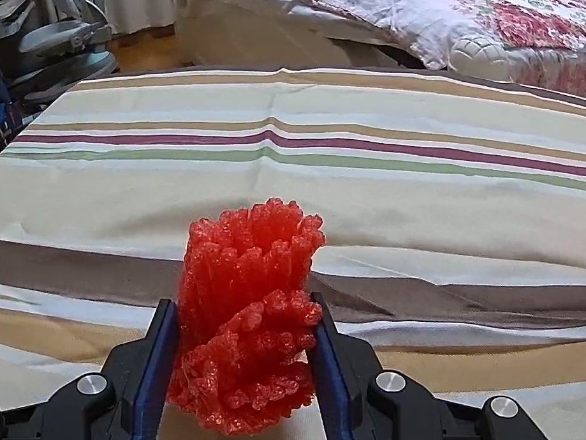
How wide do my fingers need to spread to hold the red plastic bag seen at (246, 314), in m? 0.038
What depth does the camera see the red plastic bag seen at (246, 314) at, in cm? 9.3
